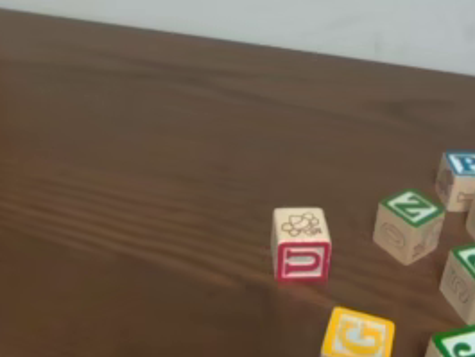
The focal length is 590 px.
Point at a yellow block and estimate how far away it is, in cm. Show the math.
Position in the image: (361, 334)
Edges: (326, 330), (392, 347)
Size in the image = √((392 − 326)² + (347 − 330)²) = 68 px
True size ≈ 3.0 cm
Depth = focal length × true size / size in the image = 590 × 3.0 / 68 = 26.0 cm
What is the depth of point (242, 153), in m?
0.45
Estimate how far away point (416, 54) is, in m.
0.60
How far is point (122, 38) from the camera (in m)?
0.63
